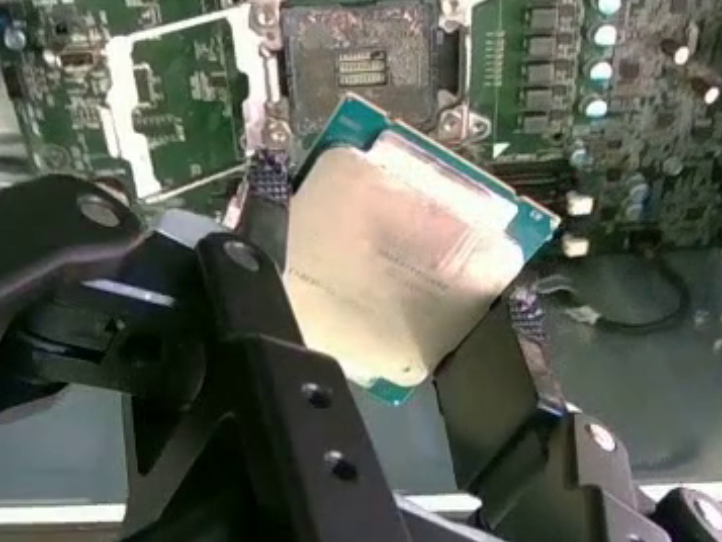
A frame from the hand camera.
Query: If I'm looking through this camera, how far away is the cpu cover near x=185, y=94 in mm? No need to be exact. Reply in plain English.
Result: The estimated depth of the cpu cover near x=185, y=94 from the camera is 326 millimeters.
Query: What's the camera's distance to pixel x=118, y=498 in mm? No need to be exact. Reply in plain English.
Result: From the lens, pixel x=118, y=498 is about 241 millimeters away.
Query: is pixel x=585, y=419 further away than 64 millimeters from cam
Answer yes or no.
Result: Yes.
Query: How far does the camera sit from pixel x=621, y=108 in mm? No need to be exact. Reply in plain English.
Result: Relative to the camera, pixel x=621, y=108 sits at a depth of 332 millimeters.
Query: what is distance of pixel x=298, y=140 to the camera
I need it in mm. No need to be exact. Reply in plain English.
Result: The camera's distance to pixel x=298, y=140 comes out to 334 millimeters.
Query: How much more remote from the camera is pixel x=425, y=452 than pixel x=361, y=211 in mm? No need to be exact. Reply in plain English.
Result: The range offset of pixel x=425, y=452 beyond pixel x=361, y=211 is 127 millimeters.
Query: Distance of pixel x=619, y=466 from the lens in mm? No need to be exact. Reply in plain English.
Result: Judging by eye, pixel x=619, y=466 is 116 millimeters from the camera.
Query: how far is it the cpu cover near x=185, y=94 to pixel x=425, y=452
I need it in mm. No need to be exact. Reply in plain English.
Result: The straight-line distance between the cpu cover near x=185, y=94 and pixel x=425, y=452 is 171 millimeters.
